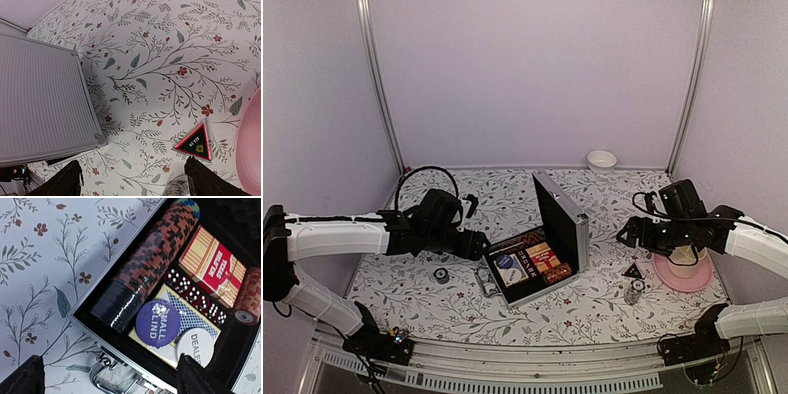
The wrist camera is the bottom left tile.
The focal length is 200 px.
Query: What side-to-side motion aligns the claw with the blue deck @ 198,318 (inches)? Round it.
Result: 4 in to the right
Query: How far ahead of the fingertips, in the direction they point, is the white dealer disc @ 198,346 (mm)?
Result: approx. 63 mm
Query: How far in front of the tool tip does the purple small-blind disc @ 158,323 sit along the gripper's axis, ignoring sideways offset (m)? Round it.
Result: approx. 0.08 m
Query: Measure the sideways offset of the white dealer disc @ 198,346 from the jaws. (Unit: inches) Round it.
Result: 4 in to the right
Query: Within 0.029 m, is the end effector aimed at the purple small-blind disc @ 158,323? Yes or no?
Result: no
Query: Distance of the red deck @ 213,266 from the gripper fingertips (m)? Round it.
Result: approx. 0.18 m
